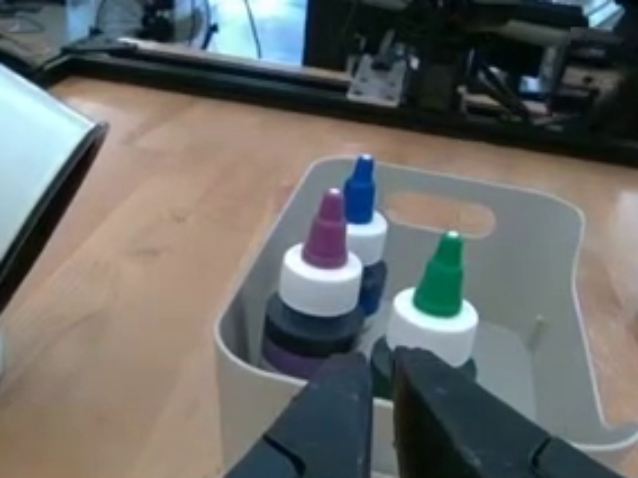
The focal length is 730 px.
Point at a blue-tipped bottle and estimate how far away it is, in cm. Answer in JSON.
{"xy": [369, 225], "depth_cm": 28.3}
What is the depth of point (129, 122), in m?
0.645
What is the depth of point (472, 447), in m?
0.073
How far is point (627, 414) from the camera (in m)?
0.356
